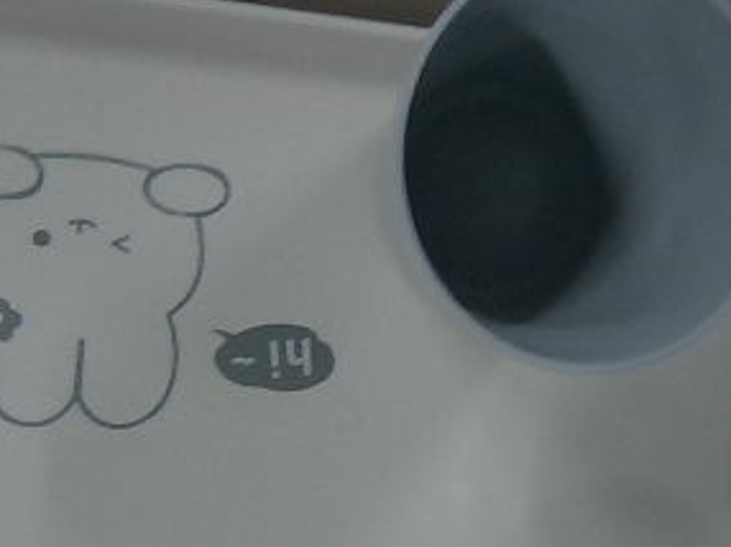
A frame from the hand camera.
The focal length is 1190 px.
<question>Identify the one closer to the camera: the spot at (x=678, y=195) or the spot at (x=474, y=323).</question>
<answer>The spot at (x=474, y=323)</answer>
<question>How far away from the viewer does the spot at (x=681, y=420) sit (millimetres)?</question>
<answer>306 millimeters</answer>
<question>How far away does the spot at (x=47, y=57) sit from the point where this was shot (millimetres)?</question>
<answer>283 millimeters</answer>
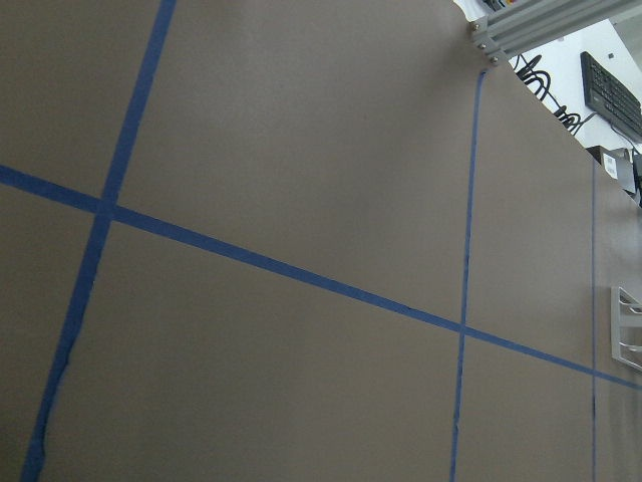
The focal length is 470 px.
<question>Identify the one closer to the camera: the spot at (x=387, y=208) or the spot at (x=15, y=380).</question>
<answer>The spot at (x=15, y=380)</answer>
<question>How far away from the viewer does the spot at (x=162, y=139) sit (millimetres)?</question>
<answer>320 millimeters</answer>
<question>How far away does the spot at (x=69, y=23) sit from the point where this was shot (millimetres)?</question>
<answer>287 millimeters</answer>
